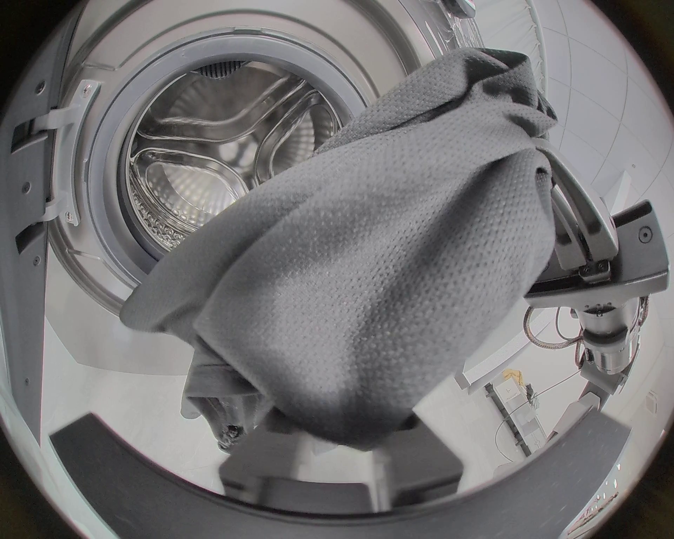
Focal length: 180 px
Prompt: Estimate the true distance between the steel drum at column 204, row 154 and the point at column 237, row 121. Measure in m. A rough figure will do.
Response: 0.10

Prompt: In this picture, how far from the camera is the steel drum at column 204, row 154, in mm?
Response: 298

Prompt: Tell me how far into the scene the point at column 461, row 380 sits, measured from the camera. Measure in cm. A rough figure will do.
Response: 133

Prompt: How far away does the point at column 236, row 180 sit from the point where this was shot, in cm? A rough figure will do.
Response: 38

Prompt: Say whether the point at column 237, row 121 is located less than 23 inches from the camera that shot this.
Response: Yes

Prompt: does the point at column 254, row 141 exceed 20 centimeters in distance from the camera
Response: Yes

